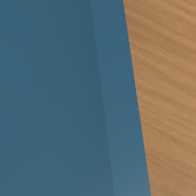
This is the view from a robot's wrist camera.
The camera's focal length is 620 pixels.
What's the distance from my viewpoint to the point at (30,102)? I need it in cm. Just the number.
14.4

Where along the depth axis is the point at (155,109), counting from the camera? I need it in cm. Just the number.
14.4

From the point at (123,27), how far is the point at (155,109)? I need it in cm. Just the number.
2.2

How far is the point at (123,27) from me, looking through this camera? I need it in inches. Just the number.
5.3

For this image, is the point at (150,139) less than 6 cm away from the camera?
no

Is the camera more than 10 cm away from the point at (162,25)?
yes

